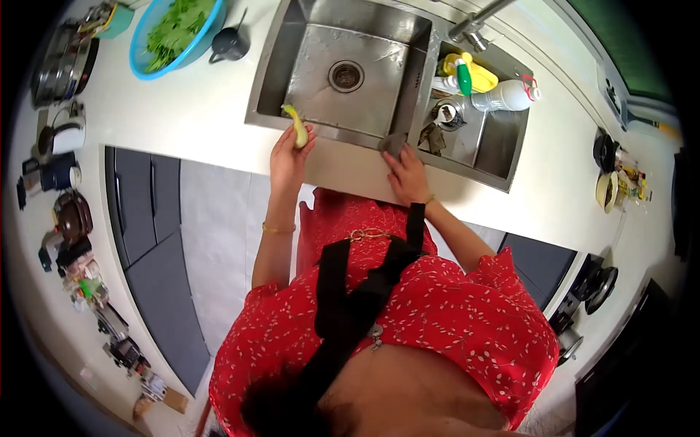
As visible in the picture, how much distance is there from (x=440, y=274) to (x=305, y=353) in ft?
0.509

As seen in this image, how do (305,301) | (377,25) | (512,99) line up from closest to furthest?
1. (305,301)
2. (512,99)
3. (377,25)

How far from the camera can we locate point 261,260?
1.177ft

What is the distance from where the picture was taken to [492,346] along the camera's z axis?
4.98 inches

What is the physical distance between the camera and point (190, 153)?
489mm

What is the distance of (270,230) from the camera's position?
36.1 cm

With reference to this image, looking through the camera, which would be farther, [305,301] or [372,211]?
[372,211]

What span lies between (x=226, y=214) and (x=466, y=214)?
1.381 m

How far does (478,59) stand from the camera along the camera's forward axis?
42.0 cm

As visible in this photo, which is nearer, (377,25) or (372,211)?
(372,211)

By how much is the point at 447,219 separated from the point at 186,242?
1.736m

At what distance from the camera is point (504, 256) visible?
0.915 feet

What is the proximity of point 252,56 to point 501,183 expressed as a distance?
748 millimetres

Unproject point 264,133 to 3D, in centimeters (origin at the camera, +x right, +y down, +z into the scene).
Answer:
(-20.2, -17.2, 49.5)

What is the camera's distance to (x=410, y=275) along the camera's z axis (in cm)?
22.7

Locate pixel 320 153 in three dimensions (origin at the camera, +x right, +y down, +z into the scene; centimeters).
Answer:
(-6.5, -12.0, 50.8)

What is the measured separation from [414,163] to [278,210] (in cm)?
30.9

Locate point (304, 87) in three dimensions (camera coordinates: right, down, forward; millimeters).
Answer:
(-140, -373, 632)

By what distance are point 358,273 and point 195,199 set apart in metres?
1.407

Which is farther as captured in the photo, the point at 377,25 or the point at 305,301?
the point at 377,25

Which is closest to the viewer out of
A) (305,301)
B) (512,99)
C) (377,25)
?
(305,301)

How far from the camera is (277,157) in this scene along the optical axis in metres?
0.345

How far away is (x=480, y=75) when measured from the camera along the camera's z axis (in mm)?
429
